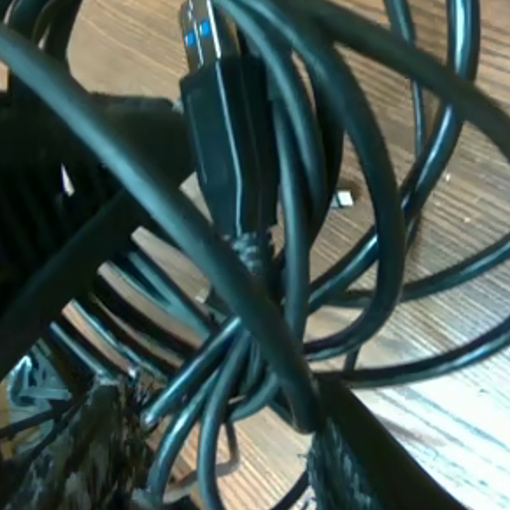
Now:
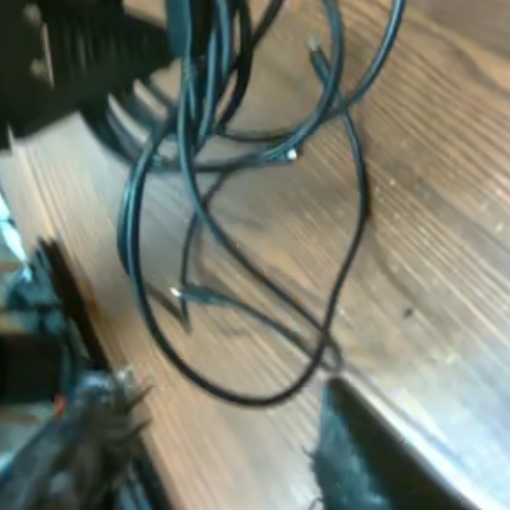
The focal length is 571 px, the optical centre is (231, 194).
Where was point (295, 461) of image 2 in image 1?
out of view
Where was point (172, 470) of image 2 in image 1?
out of view
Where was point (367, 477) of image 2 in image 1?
on the gripper
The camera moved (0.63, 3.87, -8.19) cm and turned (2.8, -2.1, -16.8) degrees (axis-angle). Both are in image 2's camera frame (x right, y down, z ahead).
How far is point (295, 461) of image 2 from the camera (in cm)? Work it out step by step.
Match in image 1: out of view, so can't triangulate
Estimated depth ≈ 33.7 cm
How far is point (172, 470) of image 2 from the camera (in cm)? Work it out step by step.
Match in image 1: out of view, so can't triangulate
Estimated depth ≈ 41.6 cm
